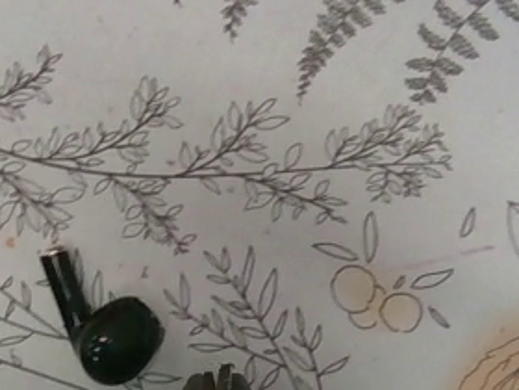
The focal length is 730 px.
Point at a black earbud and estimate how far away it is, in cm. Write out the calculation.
Location: (115, 337)
Edge pixels: (66, 326), (130, 297)
Size in the image = sqrt((130 - 66)^2 + (326 - 297)^2) = 70 px
Actual size: about 1.5 cm
Depth = focal length * actual size / size in the image = 730 * 1.5 / 70 = 15.6 cm
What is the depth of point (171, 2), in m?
0.143
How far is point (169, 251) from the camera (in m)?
0.151
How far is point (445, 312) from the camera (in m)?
0.145
